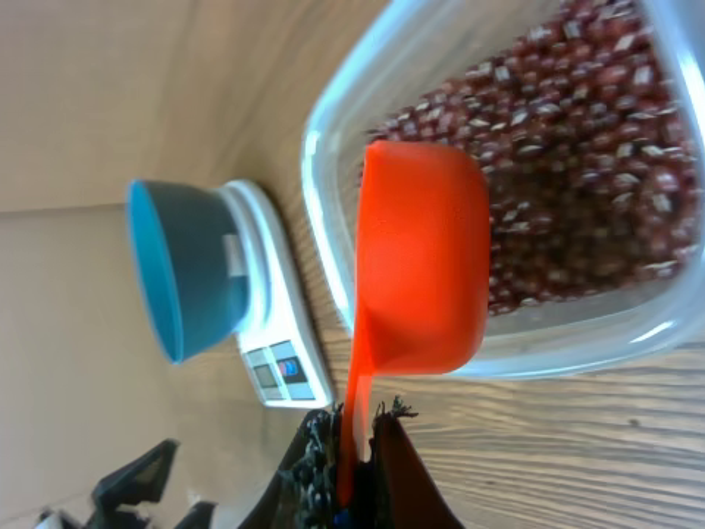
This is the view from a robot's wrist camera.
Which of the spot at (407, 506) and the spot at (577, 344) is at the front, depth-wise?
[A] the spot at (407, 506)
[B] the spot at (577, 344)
[A] the spot at (407, 506)

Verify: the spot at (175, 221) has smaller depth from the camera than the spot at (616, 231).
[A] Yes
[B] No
[B] No

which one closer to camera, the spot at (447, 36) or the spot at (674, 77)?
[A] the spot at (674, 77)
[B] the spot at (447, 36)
[A] the spot at (674, 77)

